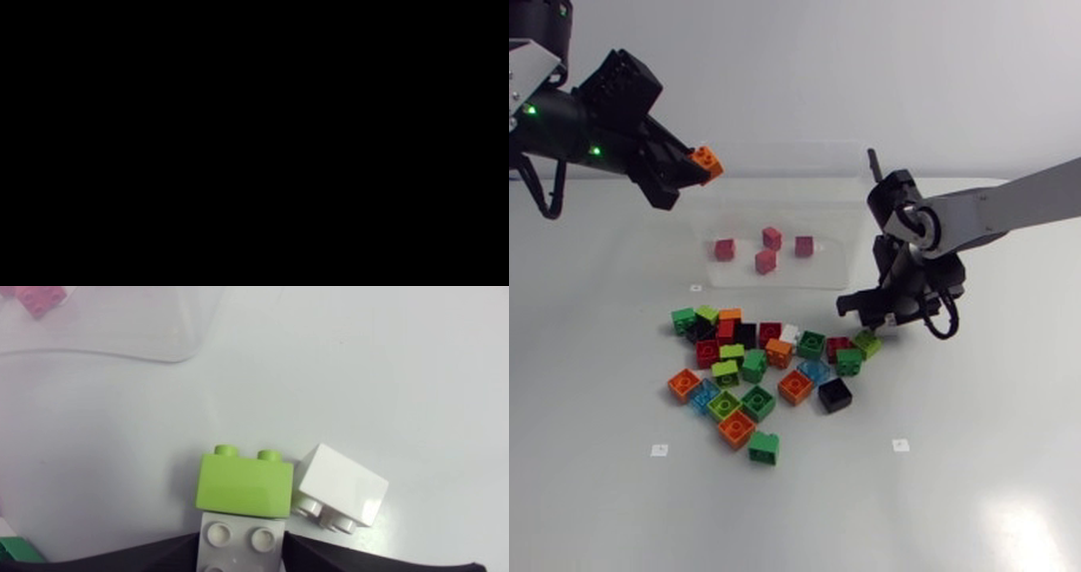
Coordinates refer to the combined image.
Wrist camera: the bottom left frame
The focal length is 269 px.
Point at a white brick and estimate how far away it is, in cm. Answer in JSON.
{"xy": [341, 488], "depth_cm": 9.0}
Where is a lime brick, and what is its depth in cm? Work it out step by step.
Location: (246, 482)
Opposite edges: (199, 476), (292, 487)
Span in the image = √((292 − 199)² + (487 − 476)²) = 94 px
True span ≈ 3.1 cm
Distance = focal length × true span ÷ span in the image = 269 × 3.1 ÷ 94 = 8.9 cm
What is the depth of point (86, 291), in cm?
14.0
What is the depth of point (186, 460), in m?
0.121
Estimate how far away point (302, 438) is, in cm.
12.5
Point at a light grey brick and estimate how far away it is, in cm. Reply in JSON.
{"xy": [239, 557], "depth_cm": 11.2}
